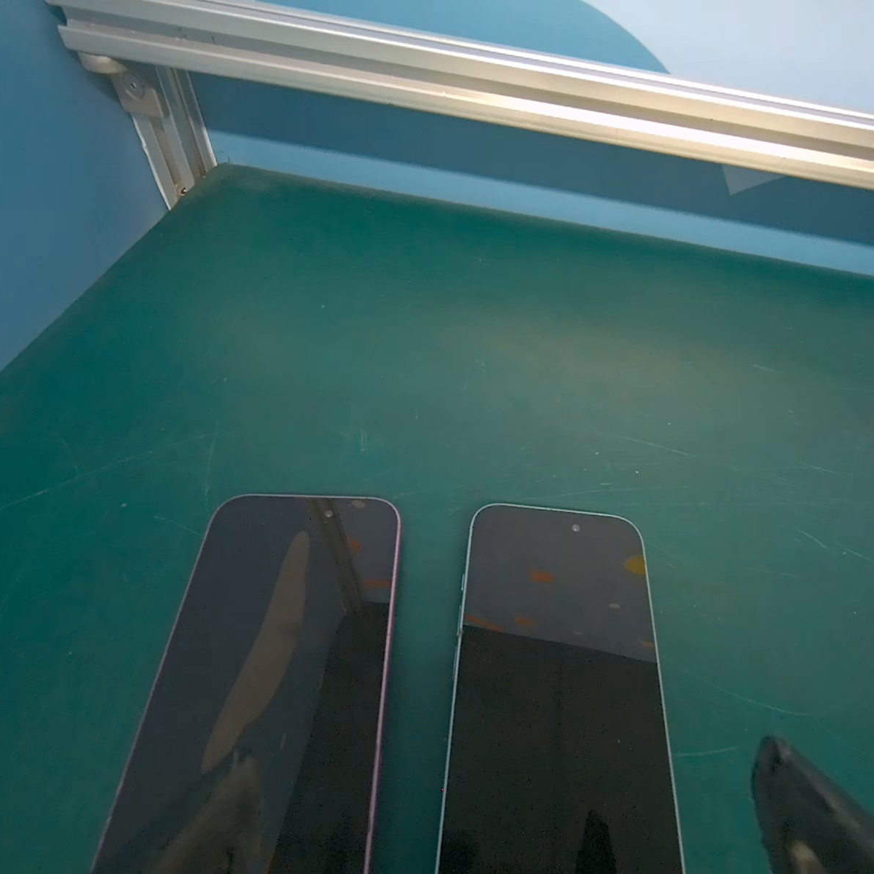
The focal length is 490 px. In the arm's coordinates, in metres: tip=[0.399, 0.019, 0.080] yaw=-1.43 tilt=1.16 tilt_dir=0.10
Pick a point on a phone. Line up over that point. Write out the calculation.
Phone: at (561, 781)
Where the gripper would land: (476, 819)
Gap right in the image ≈ 0.026 m
Gap up in the image ≈ 0.010 m
Image right, in the arm's axes = (cos(yaw), sin(yaw)) = (cos(-1.43), sin(-1.43)) = (0.140, -0.990)
Image up, in the arm's axes = (-sin(yaw), cos(yaw)) = (0.990, 0.140)
Move = gap right × image right + gap up × image up = 0.026 × (0.140, -0.990) + 0.010 × (0.990, 0.140) = (0.014, -0.024) m
New position = tip + move = (0.399, 0.019) + (0.014, -0.024) = (0.413, -0.005) m
Length of the move = √(0.014² + (-0.024)²) = 0.028 m
Lined up already (within 0.02 m)? 0.028 ≥ 0.02, so no
